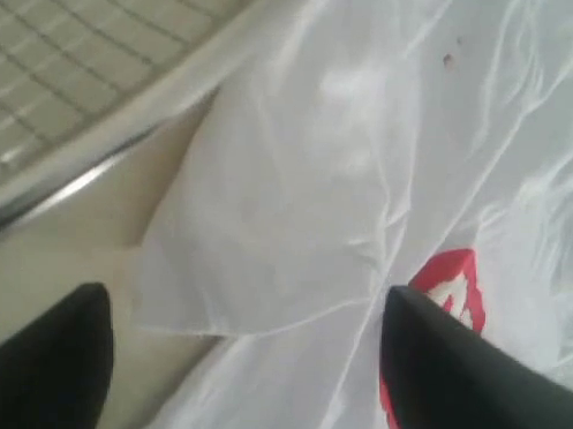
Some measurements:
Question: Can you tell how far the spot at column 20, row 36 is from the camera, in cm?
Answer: That's 12.5 centimeters.

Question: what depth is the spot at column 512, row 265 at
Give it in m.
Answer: 0.318 meters.

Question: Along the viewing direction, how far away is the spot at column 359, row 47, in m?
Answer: Approximately 0.191 meters.

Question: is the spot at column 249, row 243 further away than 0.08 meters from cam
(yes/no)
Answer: yes

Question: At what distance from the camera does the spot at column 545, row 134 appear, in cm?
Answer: About 29.4 centimeters.

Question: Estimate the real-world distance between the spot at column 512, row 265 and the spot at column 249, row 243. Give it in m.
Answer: Straight line: 0.207 meters.

